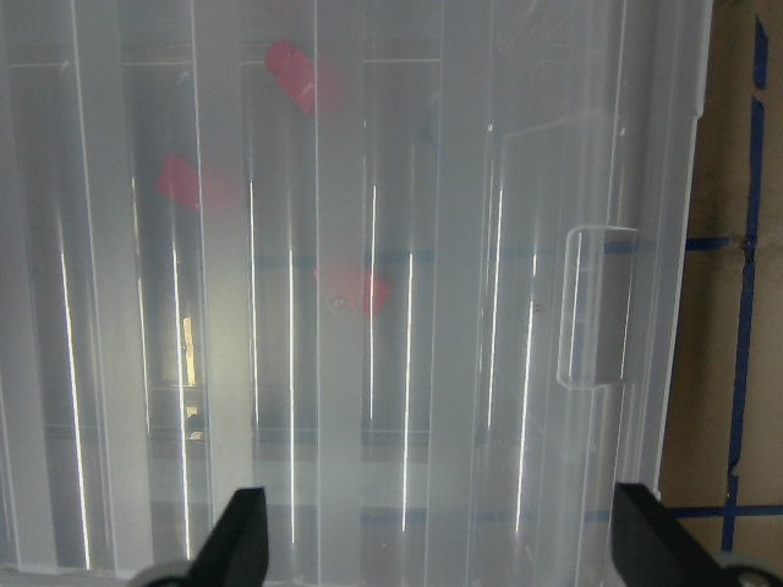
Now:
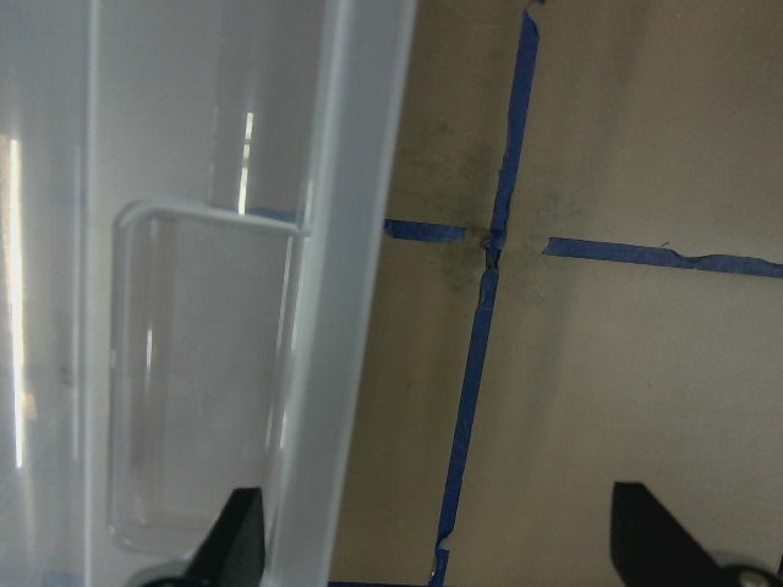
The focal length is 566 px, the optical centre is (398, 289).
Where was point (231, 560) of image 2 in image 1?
on the gripper
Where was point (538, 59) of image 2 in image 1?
[765, 123]
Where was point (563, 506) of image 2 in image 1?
out of view
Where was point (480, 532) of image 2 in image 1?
[760, 459]
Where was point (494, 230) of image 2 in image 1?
[748, 236]
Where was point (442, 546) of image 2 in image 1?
[732, 472]
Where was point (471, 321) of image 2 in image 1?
[739, 300]
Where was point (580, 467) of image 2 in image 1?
out of view
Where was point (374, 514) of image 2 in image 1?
[681, 451]
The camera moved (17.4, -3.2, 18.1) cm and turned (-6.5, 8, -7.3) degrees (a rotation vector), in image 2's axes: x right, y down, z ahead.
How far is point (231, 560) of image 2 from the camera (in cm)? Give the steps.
Same point in image 1: it moves with the camera, so can't triangulate
Estimated depth ~ 11.6 cm
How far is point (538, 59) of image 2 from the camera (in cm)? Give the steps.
Same point in image 1: (765, 123)
Lens distortion: small
With the camera's turn undone = (765, 123) rotated by (6.5, -8, 7.3) degrees = (692, 109)
Parallax in x = 692 - 538 = 154 px
Pixels from centre = 692 - 398 = 294 px
Depth = (focal length * move right - pixels from centre * move ahead) / parallax = (566 * 17.4 - 294 * 18.1) / 154 = (9848.4 - 5321.4) / 154 = 4527 / 154 = 29.4 cm
